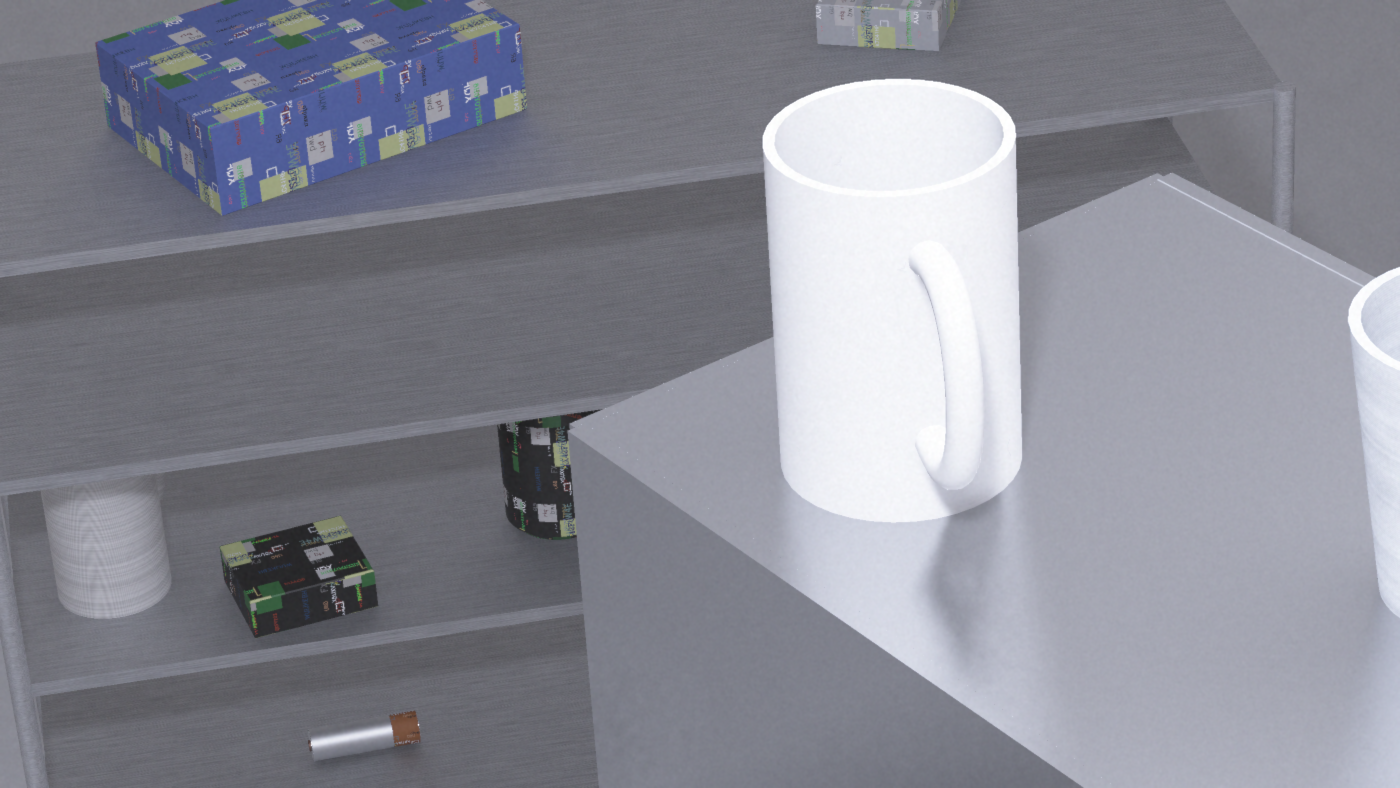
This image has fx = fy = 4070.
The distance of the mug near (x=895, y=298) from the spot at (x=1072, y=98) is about 137 centimeters.
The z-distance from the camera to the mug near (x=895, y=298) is 106 centimeters.
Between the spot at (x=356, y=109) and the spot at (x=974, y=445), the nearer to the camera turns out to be the spot at (x=974, y=445).
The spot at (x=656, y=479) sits 113 centimeters from the camera.
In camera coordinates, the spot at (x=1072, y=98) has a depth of 241 centimeters.
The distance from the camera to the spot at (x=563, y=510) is 254 centimeters.
